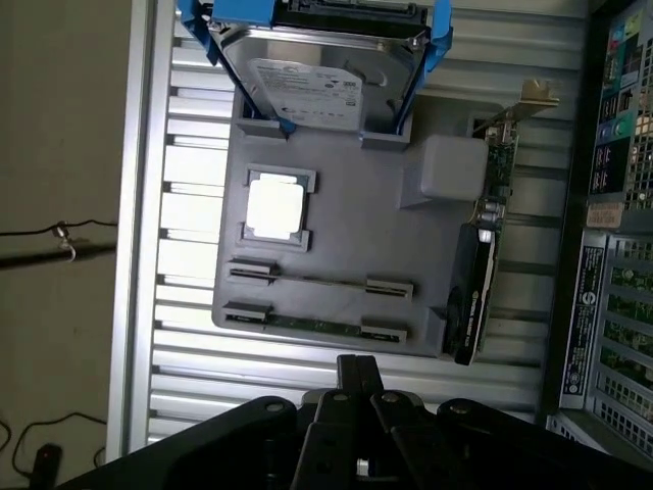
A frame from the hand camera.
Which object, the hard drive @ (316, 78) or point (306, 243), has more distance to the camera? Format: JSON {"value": "point (306, 243)"}
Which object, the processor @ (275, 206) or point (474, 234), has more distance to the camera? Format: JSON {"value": "processor @ (275, 206)"}
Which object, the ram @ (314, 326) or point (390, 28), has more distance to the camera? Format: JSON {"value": "ram @ (314, 326)"}
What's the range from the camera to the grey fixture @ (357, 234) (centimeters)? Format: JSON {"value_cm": 32.6}
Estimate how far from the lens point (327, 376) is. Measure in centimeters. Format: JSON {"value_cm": 34.5}
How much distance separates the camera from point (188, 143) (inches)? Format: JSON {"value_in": 13.3}
